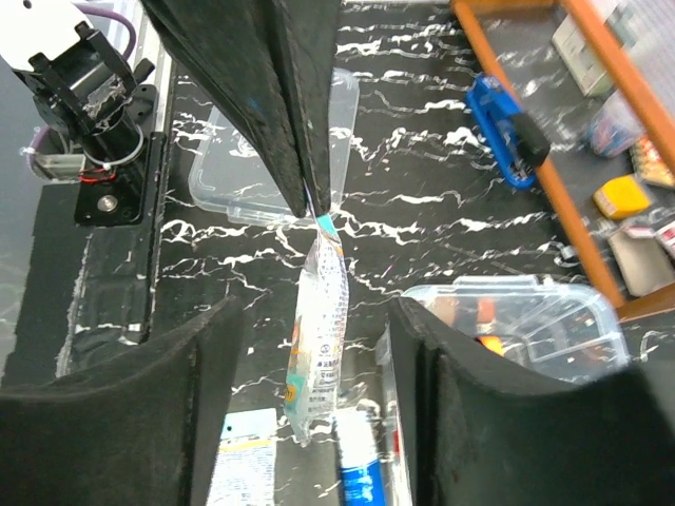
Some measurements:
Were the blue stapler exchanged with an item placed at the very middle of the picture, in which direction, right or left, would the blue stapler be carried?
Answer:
left
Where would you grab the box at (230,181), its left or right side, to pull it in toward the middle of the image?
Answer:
right
